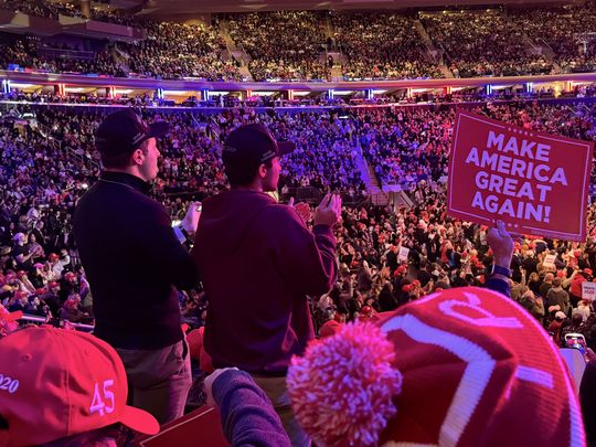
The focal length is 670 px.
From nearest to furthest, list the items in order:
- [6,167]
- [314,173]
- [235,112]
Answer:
[6,167]
[314,173]
[235,112]

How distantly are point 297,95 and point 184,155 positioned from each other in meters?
16.8

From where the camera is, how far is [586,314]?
753 cm

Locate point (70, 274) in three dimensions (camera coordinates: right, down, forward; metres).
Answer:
(-3.71, 0.83, 10.94)

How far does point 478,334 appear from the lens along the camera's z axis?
3.04 ft

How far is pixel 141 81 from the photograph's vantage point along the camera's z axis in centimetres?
3575

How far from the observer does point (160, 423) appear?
7.91 feet

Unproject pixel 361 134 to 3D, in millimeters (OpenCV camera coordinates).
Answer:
(3332, -4690, 35008)

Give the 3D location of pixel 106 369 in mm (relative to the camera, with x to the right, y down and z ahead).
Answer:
(-432, 329, 1516)

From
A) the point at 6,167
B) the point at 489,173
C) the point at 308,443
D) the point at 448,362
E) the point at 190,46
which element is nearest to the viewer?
the point at 448,362

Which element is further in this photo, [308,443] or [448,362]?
[308,443]

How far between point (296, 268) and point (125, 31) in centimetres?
4082

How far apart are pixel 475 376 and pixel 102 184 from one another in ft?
6.32

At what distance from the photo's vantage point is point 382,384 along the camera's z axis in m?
0.94

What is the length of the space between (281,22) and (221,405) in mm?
49285

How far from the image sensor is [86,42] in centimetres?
3951

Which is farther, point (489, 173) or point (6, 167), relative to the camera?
point (6, 167)

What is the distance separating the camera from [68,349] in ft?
4.74

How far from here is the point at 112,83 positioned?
34807mm

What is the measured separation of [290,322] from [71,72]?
34749 mm

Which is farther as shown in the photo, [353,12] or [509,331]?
[353,12]

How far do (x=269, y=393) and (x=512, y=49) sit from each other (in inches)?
1842

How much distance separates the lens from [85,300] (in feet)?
31.1
